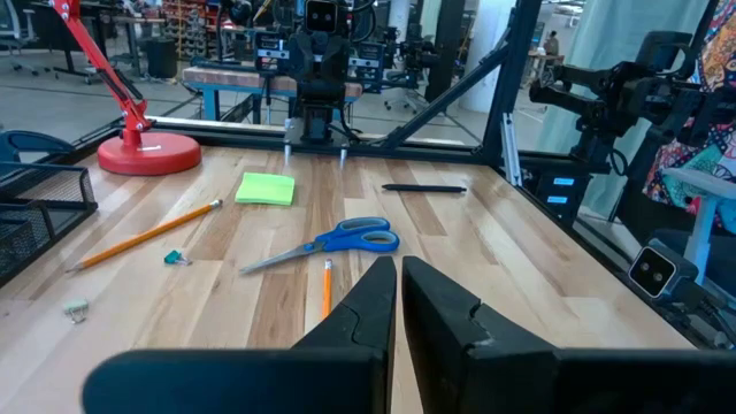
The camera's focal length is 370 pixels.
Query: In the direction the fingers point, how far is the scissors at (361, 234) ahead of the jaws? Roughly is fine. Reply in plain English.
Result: About 316 millimetres, forward only.
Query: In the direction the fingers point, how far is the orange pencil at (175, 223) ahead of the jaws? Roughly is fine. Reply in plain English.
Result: About 305 millimetres, forward only.
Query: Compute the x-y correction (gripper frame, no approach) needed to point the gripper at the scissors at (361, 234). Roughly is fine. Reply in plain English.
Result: Move the gripper 22 millimetres left and 125 millimetres down.
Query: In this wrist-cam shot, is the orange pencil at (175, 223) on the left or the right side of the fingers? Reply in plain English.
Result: Looks like left.
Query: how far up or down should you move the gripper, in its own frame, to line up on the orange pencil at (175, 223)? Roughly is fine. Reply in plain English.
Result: The gripper should go 107 millimetres down.
